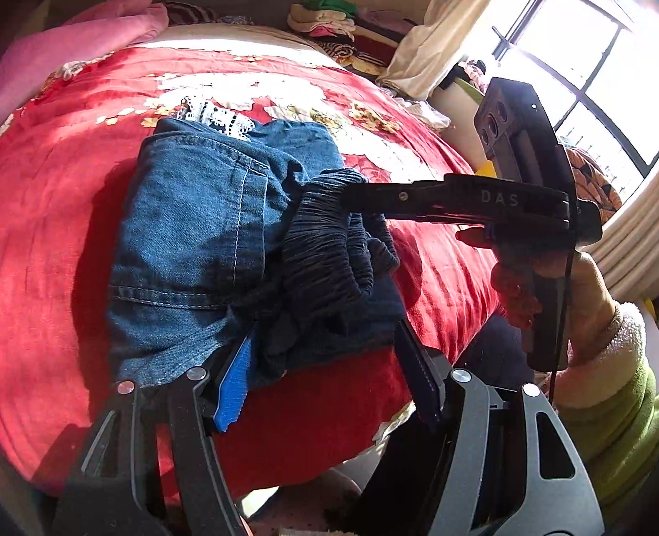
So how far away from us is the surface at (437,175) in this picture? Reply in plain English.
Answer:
The distance between the lens and the surface at (437,175) is 35.6 cm.
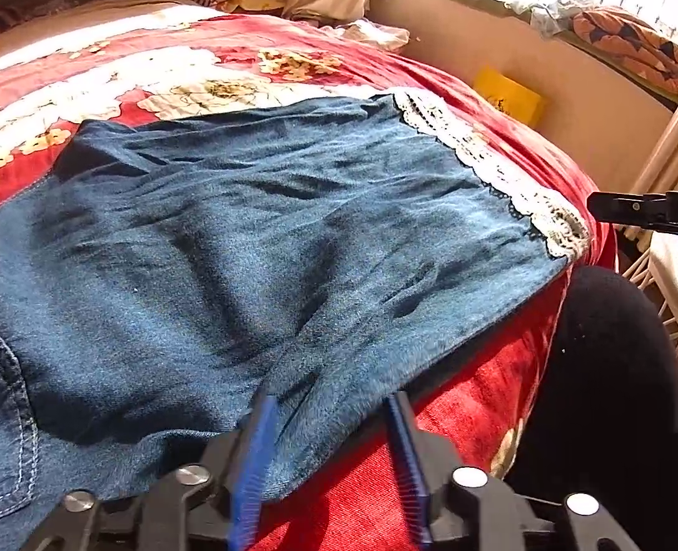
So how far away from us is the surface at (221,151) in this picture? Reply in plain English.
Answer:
The distance between the lens and the surface at (221,151) is 20.7 cm.
